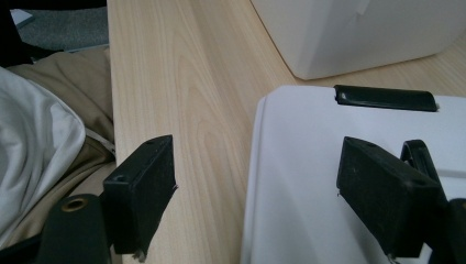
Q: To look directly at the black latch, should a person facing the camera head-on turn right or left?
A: left
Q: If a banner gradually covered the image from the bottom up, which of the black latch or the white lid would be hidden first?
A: the white lid
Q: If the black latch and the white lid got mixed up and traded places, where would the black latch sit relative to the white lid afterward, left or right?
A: left
